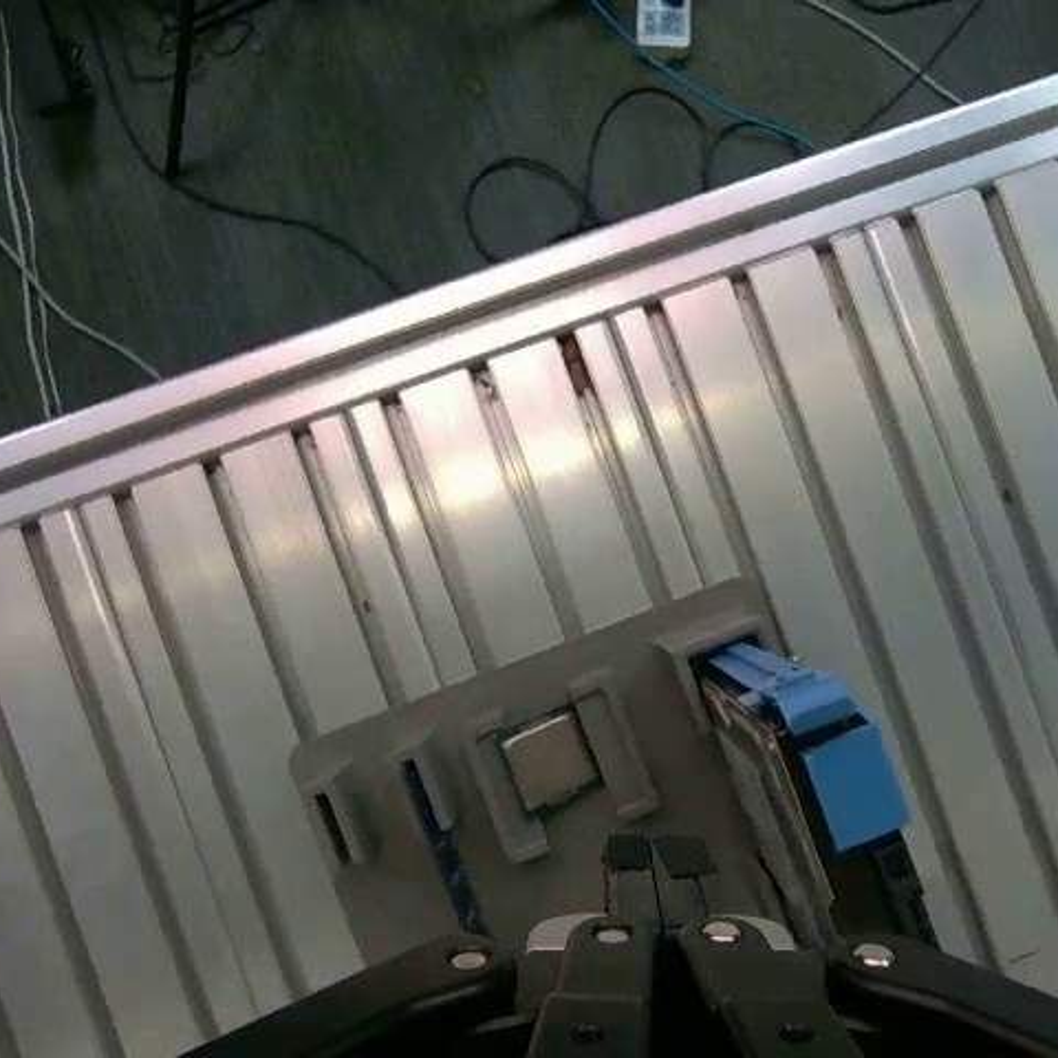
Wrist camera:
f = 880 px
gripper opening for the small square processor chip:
3 cm
